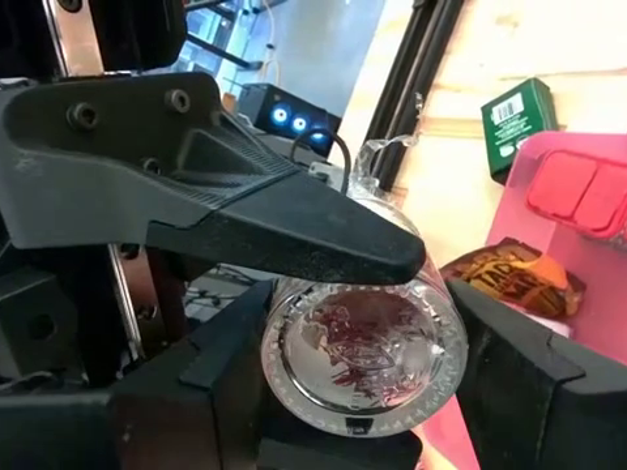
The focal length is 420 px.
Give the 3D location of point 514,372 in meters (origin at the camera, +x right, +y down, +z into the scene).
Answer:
(0.033, 0.023, 0.069)

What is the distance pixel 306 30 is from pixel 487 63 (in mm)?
3270

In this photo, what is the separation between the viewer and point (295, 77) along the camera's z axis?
10.743 feet

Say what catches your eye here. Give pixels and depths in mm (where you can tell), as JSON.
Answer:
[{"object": "glass jar", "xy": [357, 341]}, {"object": "red packet", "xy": [608, 196], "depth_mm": 246}]

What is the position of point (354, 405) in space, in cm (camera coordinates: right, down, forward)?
(0.8, 3.4, 8.6)

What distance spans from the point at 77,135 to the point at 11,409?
0.202ft

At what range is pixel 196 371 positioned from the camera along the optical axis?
2.49 inches

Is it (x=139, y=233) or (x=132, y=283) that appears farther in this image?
(x=132, y=283)

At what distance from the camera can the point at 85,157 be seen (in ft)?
0.256

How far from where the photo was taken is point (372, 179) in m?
0.548

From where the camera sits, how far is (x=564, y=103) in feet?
1.221

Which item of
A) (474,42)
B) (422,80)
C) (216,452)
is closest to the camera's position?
(216,452)

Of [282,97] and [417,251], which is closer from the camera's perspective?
[417,251]

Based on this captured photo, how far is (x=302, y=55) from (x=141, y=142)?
3479 millimetres

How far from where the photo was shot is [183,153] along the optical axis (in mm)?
105

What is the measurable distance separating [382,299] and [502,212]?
0.282m

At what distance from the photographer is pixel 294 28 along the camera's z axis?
3.625 m

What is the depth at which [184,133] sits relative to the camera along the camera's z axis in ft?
0.343
